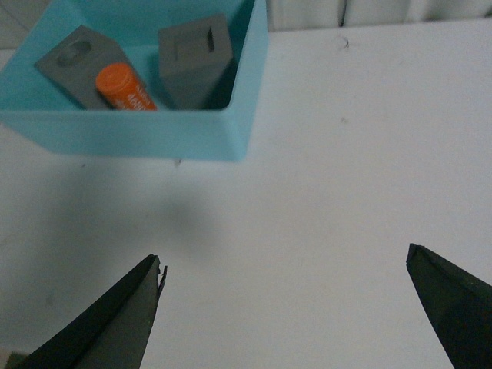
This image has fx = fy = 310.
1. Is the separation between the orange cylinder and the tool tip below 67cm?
yes
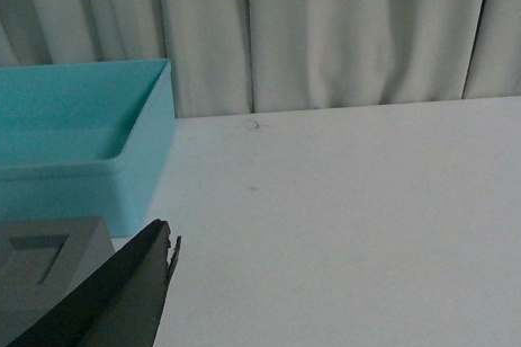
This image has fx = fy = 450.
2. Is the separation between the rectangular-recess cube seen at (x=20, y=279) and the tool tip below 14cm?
no
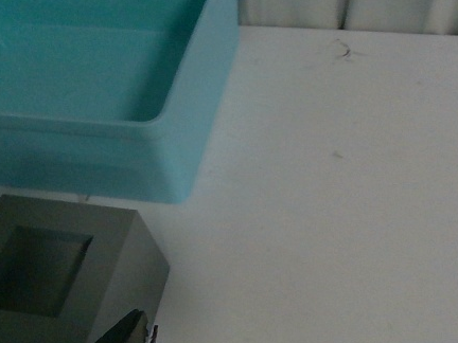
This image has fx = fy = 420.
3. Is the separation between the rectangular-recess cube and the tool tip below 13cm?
no
